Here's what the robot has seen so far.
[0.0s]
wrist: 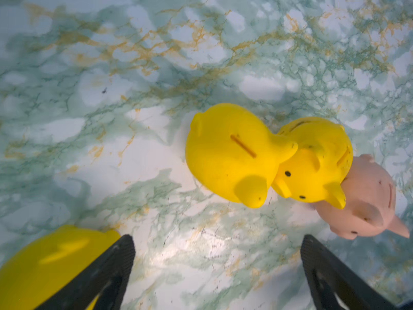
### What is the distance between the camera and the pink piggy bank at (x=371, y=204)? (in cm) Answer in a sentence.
The depth is 22.4 cm.

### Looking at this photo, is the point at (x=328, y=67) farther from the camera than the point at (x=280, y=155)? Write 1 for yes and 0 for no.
1

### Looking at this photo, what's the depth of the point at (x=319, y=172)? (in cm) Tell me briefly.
About 19.6 cm from the camera.

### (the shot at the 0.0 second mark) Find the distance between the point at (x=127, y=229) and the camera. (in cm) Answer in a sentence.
That's 23.6 cm.

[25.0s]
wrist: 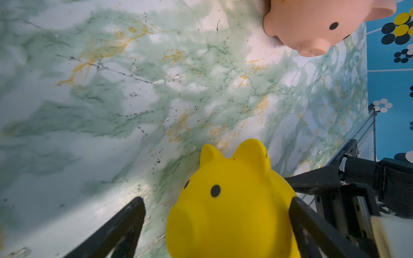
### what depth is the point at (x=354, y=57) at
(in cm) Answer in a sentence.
I'd estimate 37.3 cm.

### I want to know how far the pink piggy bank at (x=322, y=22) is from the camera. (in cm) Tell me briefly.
Roughly 14.1 cm.

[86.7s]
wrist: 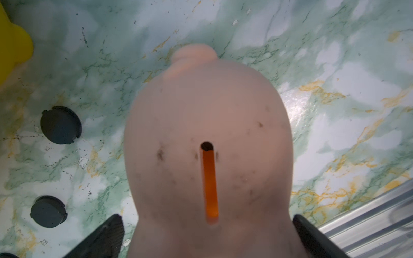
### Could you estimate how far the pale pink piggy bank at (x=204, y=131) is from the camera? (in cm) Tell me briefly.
Looks like 6.3 cm.

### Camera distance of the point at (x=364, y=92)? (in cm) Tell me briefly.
15.5 cm.

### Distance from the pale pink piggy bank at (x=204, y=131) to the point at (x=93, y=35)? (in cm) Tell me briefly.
Approximately 14.5 cm.

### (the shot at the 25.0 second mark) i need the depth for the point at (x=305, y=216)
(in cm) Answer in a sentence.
The point at (x=305, y=216) sits about 7.7 cm away.

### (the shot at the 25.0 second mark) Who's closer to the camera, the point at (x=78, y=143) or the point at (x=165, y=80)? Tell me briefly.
Closer: the point at (x=78, y=143)

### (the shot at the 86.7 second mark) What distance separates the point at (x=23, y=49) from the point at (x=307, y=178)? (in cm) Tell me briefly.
Roughly 27.8 cm.

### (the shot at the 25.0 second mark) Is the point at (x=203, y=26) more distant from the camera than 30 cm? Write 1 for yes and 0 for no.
0

